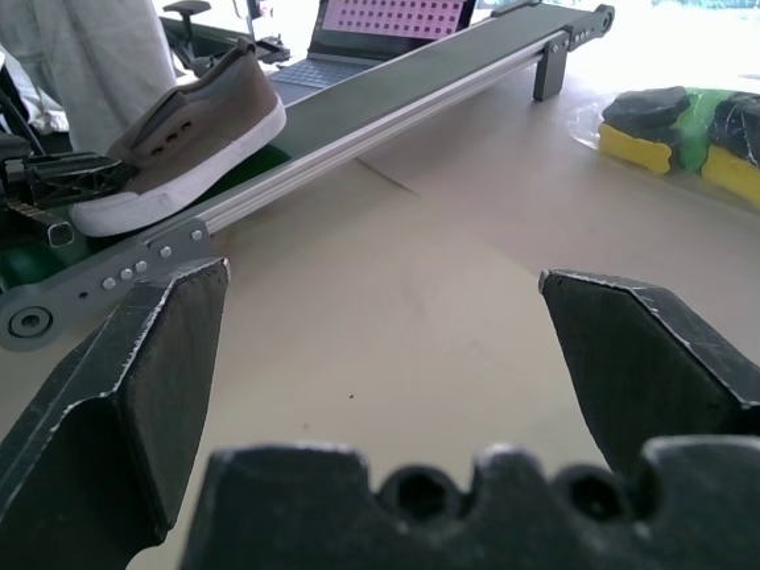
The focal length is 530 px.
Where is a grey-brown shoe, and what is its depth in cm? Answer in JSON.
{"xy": [213, 122], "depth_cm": 36.0}
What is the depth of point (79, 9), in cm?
87.4
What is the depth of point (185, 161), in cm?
34.9
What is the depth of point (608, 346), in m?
0.080
